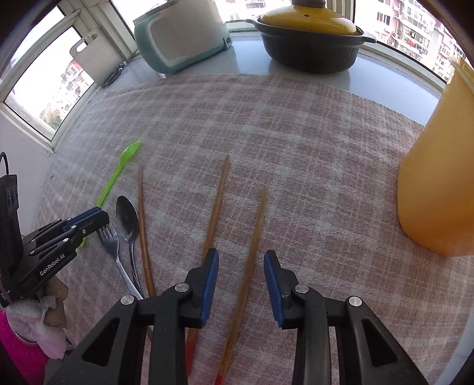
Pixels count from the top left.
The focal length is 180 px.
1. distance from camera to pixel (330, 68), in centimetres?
17.4 cm
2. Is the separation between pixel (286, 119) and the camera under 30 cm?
yes
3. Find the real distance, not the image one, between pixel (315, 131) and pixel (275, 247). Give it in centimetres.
12.1 cm
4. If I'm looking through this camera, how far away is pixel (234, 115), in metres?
0.191 m
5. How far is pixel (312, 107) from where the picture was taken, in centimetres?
17.3 cm
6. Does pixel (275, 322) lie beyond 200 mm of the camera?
no
